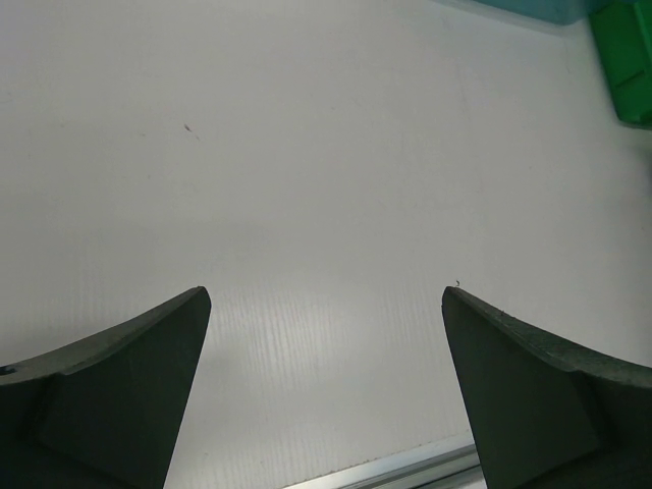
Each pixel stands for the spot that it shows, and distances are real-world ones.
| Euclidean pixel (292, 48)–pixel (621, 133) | 50.9 centimeters |
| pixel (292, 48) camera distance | 36.8 centimeters |
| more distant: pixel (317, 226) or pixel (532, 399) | pixel (317, 226) |
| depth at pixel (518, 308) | 40.3 centimeters |
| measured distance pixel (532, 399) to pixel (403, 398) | 26.9 centimeters |
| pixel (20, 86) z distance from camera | 27.7 centimeters |
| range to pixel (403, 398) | 33.3 centimeters |
